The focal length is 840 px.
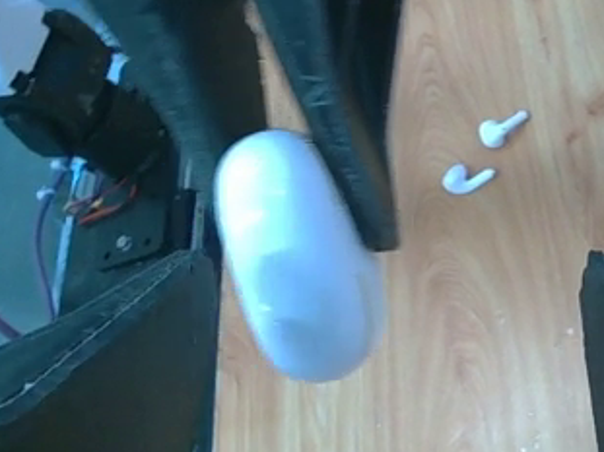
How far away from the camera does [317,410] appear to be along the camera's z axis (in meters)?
0.504

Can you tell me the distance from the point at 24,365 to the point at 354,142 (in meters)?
0.090

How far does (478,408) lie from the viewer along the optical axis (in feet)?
1.455

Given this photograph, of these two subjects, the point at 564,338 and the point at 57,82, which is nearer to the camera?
the point at 564,338

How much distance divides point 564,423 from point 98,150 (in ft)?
1.299

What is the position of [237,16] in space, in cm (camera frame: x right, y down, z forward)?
(-1.6, -5.3, 21.2)

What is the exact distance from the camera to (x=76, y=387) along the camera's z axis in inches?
3.83

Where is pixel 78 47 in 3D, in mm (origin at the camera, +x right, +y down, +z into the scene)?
(-151, -123, 591)

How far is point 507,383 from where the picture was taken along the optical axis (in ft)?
1.440

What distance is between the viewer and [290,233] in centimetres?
15.9

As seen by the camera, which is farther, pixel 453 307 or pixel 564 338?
pixel 453 307

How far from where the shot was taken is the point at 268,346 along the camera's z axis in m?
0.166

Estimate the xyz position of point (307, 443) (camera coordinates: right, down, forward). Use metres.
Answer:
(0.005, 0.126, 0.499)

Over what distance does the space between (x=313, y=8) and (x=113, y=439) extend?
9.2 cm

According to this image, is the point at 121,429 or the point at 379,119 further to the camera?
the point at 379,119

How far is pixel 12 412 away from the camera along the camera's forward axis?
8.6 centimetres

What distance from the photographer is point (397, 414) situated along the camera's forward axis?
1.546 ft

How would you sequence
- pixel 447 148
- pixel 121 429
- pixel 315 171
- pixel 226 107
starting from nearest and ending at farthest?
pixel 121 429 → pixel 315 171 → pixel 226 107 → pixel 447 148

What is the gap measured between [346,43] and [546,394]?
29.8 centimetres

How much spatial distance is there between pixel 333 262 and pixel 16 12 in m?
0.457

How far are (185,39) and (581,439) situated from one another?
0.314m

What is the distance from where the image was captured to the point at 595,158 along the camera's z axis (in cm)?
45.7

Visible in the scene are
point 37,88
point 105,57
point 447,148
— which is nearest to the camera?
point 447,148
